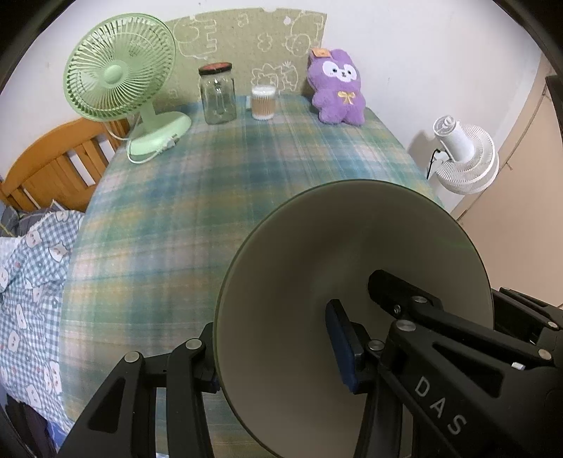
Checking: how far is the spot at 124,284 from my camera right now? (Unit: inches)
approximately 9.1 in
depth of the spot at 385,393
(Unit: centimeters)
approximately 5.0 cm
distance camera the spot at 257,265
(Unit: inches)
approximately 3.4 in
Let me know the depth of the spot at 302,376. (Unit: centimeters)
approximately 9.5 cm
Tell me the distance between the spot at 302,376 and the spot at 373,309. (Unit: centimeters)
approximately 5.7 cm
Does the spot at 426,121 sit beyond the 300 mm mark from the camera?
yes
